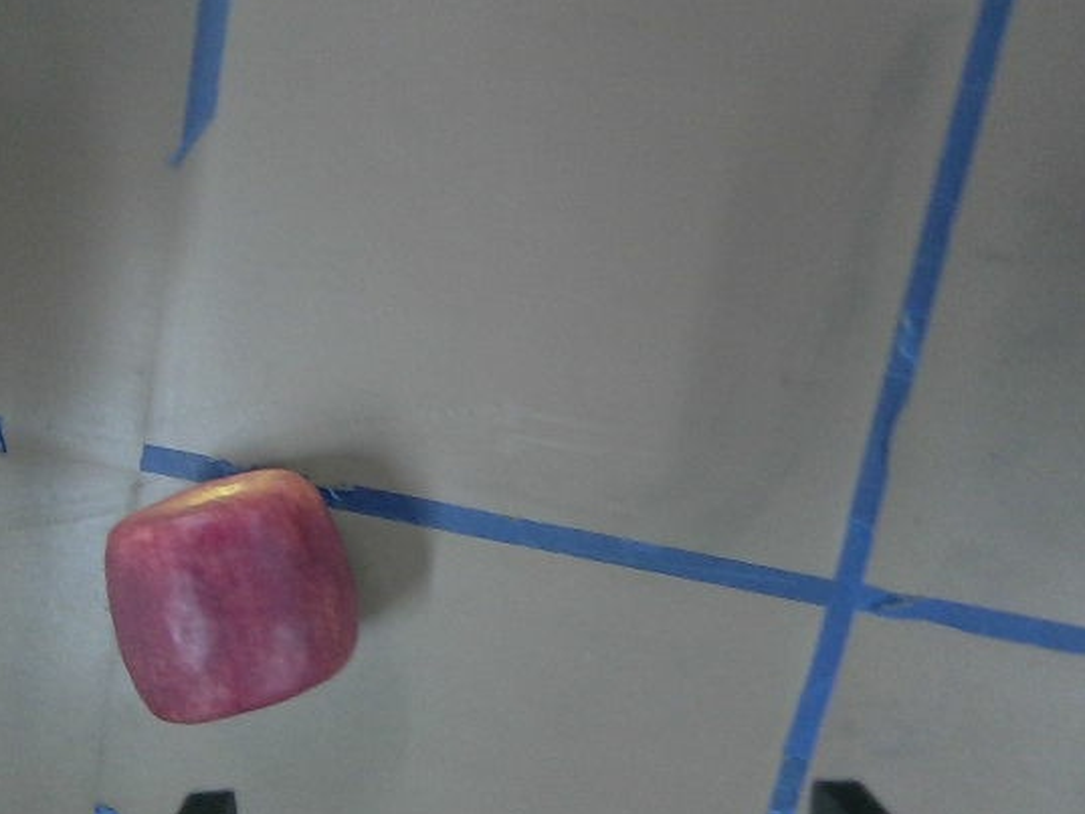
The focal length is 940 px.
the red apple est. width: 7.3 centimetres
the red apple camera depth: 28.3 centimetres
